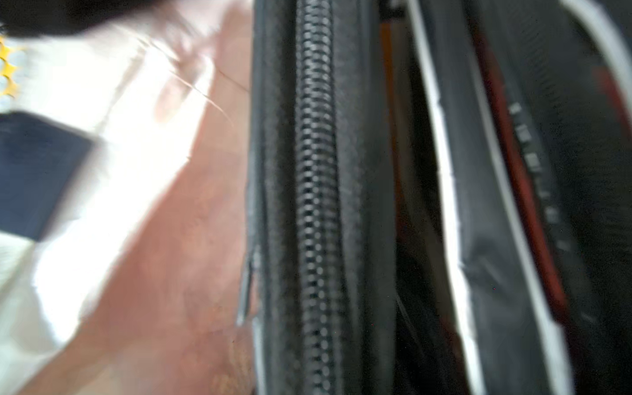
Prompt: Estimate the distance from the camera to the spot at 542,146. Tell me briefly.
Response: The spot at 542,146 sits about 6.3 centimeters away.

Prompt: From this vantage point, how far off is the spot at 502,189? Tell me briefly.
Response: I'd estimate 6.5 centimeters.

Prompt: distance between the spot at 347,37 and the spot at 502,189? Tell me briefly.
Response: 4.7 centimeters

Prompt: What's the distance to the spot at 489,118 from the camera position? Tell me briefly.
Response: Approximately 6.7 centimeters.

